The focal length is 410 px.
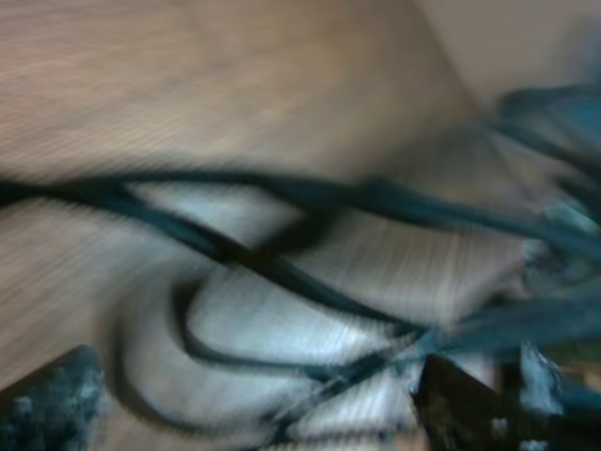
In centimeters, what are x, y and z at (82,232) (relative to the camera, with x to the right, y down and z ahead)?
(-9.4, 0.3, 16.6)

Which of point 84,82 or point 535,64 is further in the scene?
point 535,64

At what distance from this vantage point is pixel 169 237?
0.197 m

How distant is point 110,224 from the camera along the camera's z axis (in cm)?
17.6

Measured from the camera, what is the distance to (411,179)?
1.408 feet

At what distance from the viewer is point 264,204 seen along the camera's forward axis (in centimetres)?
25.6

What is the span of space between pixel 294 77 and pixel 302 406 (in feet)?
0.797

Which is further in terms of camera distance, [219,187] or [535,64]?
[535,64]

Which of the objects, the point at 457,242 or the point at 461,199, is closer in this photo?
the point at 457,242

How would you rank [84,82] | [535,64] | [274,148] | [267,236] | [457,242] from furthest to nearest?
[535,64], [457,242], [274,148], [267,236], [84,82]

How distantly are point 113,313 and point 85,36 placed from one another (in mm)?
140

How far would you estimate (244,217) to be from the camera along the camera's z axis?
0.239 m

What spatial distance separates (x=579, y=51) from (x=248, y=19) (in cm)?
57.0

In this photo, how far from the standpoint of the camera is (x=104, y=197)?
0.583 ft

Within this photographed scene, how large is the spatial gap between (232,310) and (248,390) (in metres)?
0.041

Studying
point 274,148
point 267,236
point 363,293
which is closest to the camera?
point 267,236

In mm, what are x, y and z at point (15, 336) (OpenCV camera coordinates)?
(-103, 40, 137)

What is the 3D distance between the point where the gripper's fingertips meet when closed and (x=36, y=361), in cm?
9.9

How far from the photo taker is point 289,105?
0.310m

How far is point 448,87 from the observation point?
63.8 cm

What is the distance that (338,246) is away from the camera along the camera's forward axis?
30.0 cm

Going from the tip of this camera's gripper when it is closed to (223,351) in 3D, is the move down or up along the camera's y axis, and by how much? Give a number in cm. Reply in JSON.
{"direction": "down", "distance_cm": 2.9}

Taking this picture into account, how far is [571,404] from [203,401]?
0.353 metres

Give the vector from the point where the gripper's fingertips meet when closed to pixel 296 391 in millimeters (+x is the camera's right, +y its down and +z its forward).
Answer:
(7, 59, 133)

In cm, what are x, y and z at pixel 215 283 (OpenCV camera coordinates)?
(-4.5, 3.0, 20.9)

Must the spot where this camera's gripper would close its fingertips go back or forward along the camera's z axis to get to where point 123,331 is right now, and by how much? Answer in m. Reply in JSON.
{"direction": "forward", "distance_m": 0.071}

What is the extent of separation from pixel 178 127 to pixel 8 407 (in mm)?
186
